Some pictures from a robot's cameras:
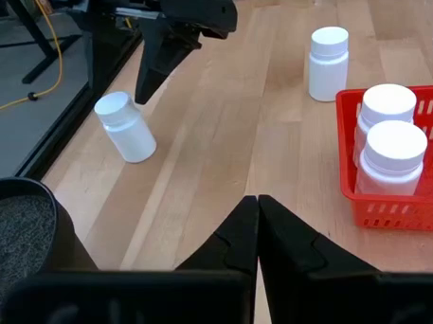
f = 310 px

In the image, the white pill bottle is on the left.
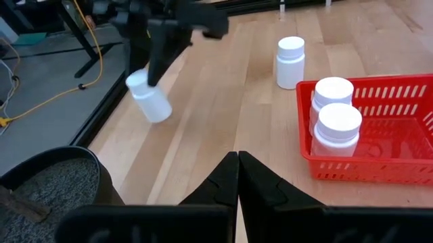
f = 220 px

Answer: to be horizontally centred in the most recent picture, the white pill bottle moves right.
